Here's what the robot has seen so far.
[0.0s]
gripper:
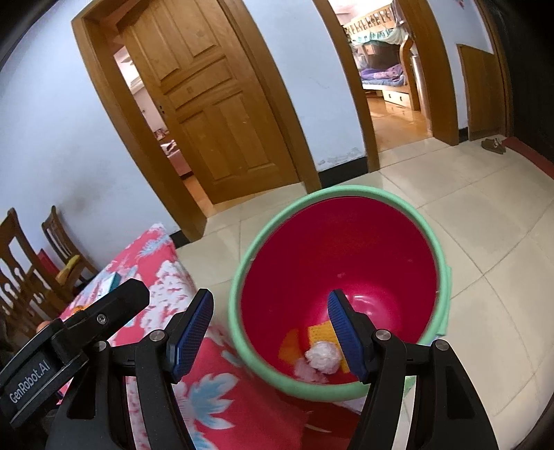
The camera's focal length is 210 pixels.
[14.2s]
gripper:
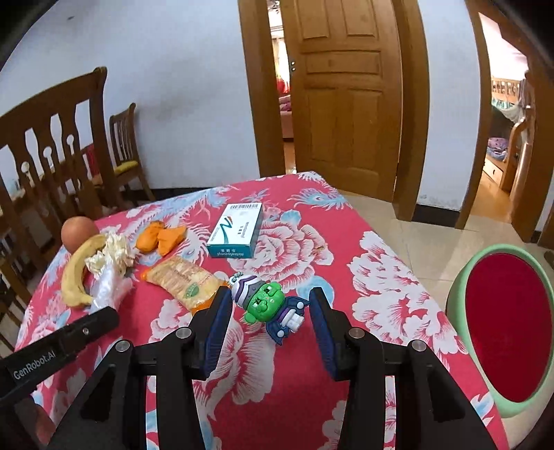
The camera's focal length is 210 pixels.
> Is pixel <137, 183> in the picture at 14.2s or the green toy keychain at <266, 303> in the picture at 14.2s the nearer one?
The green toy keychain at <266, 303> in the picture at 14.2s.
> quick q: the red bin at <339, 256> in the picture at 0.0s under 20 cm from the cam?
No.
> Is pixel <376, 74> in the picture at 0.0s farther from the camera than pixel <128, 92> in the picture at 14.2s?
Yes.
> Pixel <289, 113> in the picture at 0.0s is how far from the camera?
102.9 cm.
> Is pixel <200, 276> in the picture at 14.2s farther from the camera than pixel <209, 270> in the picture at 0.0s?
No.
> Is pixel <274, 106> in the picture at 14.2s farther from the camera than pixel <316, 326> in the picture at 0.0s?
Yes.
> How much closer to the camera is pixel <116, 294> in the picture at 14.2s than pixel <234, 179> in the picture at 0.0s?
143.9 cm.
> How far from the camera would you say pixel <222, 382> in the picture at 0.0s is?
14.7 cm.
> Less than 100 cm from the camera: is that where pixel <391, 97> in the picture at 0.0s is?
No.
